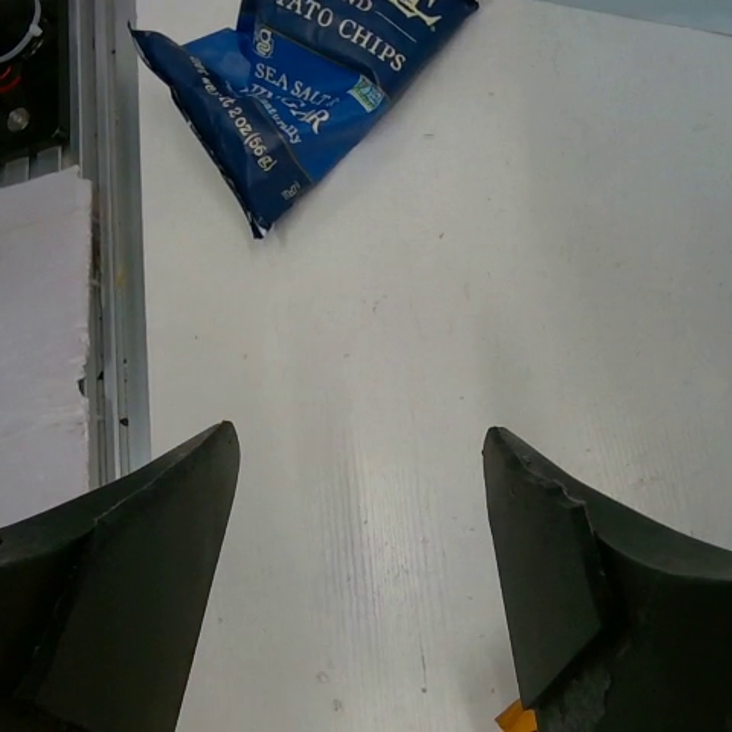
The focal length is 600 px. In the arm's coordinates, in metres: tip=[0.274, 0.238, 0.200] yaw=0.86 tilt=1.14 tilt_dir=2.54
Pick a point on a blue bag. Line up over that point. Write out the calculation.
Blue bag: pixel (281, 92)
Going straight down, the gripper lands at: (449, 483)
Offset right in the image ≈ -0.098 m
Offset up in the image ≈ 0.243 m
Image right, in the arm's axes = (cos(yaw), sin(yaw)) = (cos(0.86), sin(0.86)) = (0.652, 0.758)
Image up, in the arm's axes = (-sin(yaw), cos(yaw)) = (-0.758, 0.652)
Move = offset right × image right + offset up × image up = -0.098 × (0.652, 0.758) + 0.243 × (-0.758, 0.652) = (-0.248, 0.084) m
New position = tip + move = (0.274, 0.238) + (-0.248, 0.084) = (0.026, 0.322) m
Length of the move = √((-0.248)² + 0.084²) = 0.262 m
Lined up already (within 0.02 m)? 0.262 ≥ 0.02, so no
